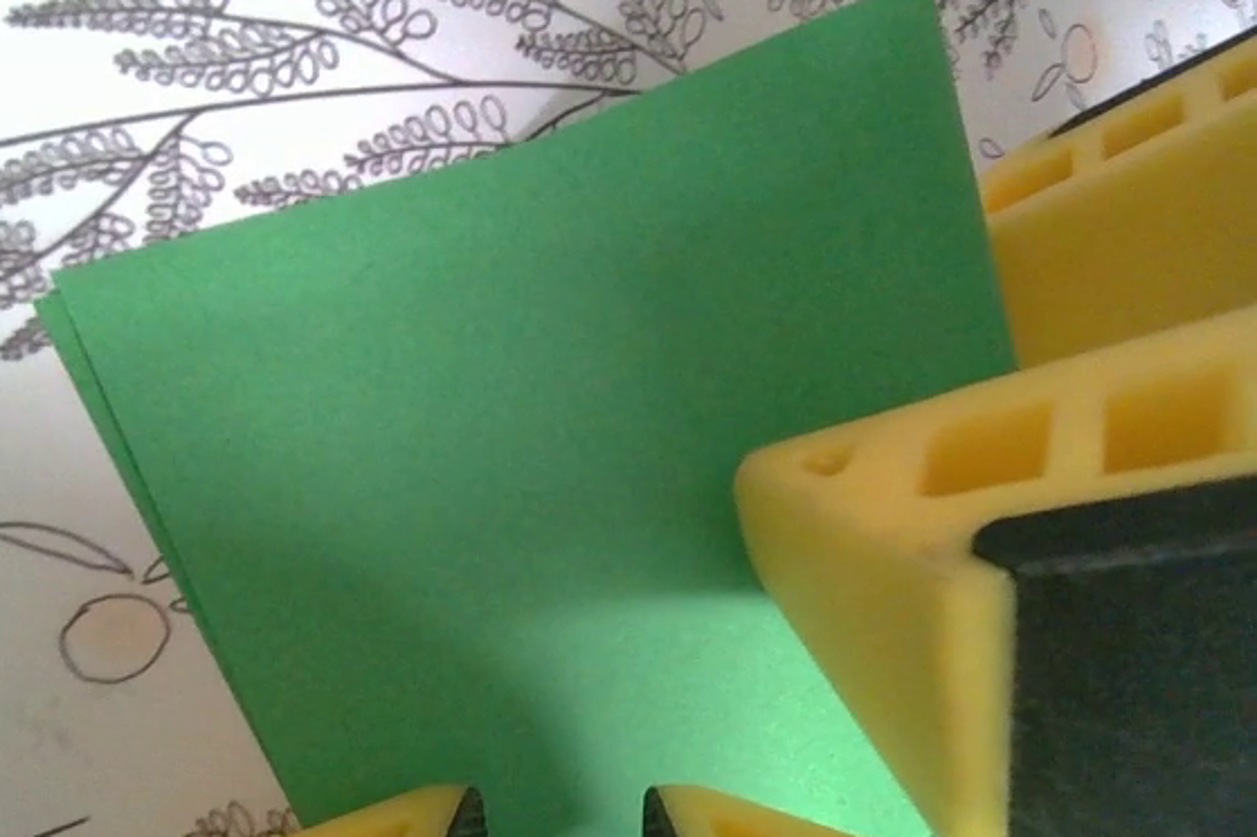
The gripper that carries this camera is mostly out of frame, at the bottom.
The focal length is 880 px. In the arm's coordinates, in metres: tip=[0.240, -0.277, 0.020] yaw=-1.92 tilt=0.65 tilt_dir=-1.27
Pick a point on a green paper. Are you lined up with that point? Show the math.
Green paper: at (430, 424)
Going straight down, the gripper lands at: (543, 811)
Gap right in the picture ≈ -0.014 m
Gap up in the picture ≈ 0.043 m
Picture right, in the arm's axes = (cos(yaw), sin(yaw)) = (cos(-1.92), sin(-1.92)) = (-0.342, -0.940)
Picture up, in the arm's axes = (-sin(yaw), cos(yaw)) = (0.940, -0.342)
Move = gap right · picture right + gap up · picture up = -0.014 · (-0.342, -0.940) + 0.043 · (0.940, -0.342) = (0.045, -0.002) m
New position = tip + move = (0.240, -0.277) + (0.045, -0.002) = (0.285, -0.279) m
Length of the move = √(0.045² + (-0.002)²) = 0.045 m
Lined up (within 0.02 m)? 0.045 ≥ 0.02, so no
